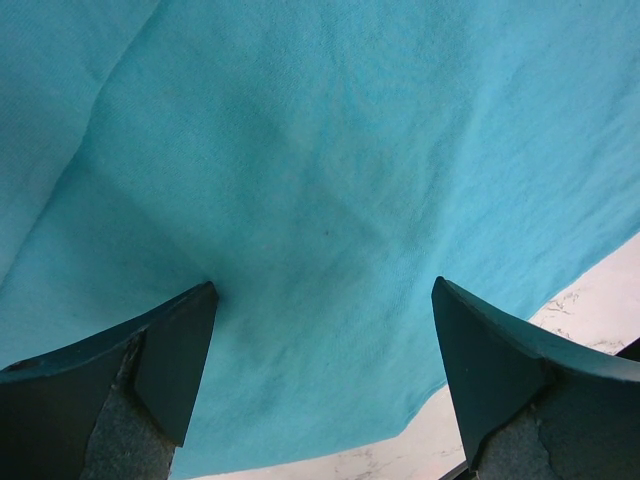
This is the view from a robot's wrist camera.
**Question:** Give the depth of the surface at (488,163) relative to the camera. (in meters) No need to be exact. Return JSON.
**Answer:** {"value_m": 0.16}

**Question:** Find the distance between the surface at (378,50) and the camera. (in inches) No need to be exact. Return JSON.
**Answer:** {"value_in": 5}

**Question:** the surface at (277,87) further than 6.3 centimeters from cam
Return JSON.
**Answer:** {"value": true}

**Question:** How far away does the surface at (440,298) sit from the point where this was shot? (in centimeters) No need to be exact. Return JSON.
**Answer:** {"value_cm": 14}

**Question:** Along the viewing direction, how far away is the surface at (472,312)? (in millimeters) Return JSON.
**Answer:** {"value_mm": 109}

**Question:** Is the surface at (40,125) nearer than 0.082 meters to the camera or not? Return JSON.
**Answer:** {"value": false}

